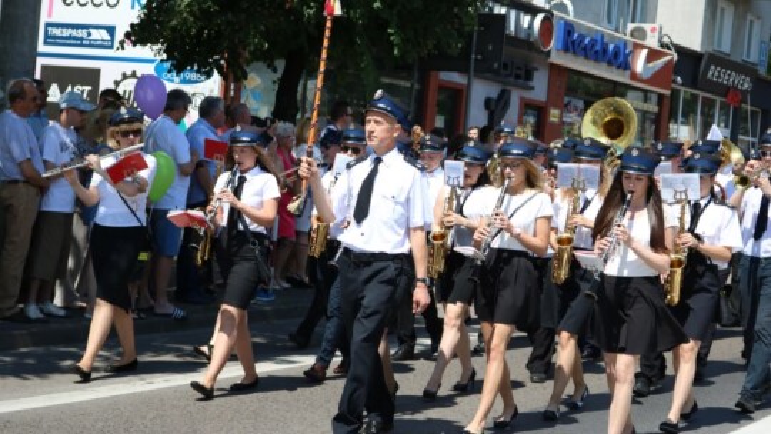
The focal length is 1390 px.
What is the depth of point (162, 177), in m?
10.461
